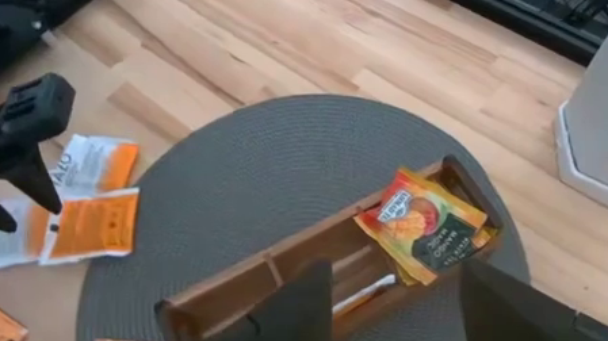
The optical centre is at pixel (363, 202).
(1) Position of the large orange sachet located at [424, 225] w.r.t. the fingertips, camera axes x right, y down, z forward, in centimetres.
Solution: 3.6, -0.3, 20.5
